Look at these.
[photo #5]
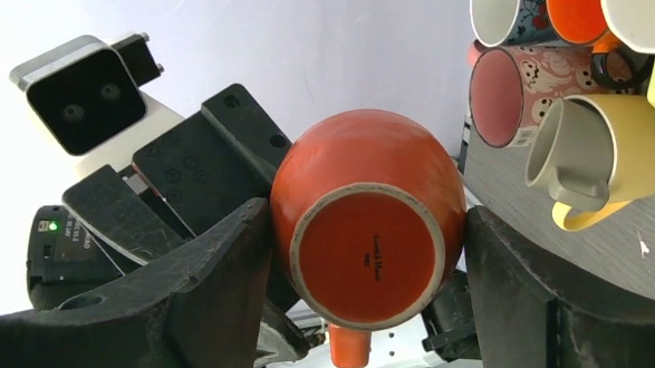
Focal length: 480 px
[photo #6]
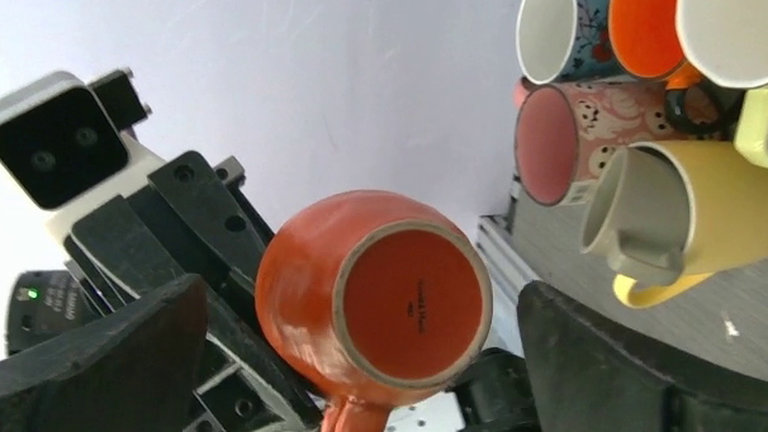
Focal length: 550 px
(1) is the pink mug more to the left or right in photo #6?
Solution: Right
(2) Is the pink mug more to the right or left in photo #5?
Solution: Right
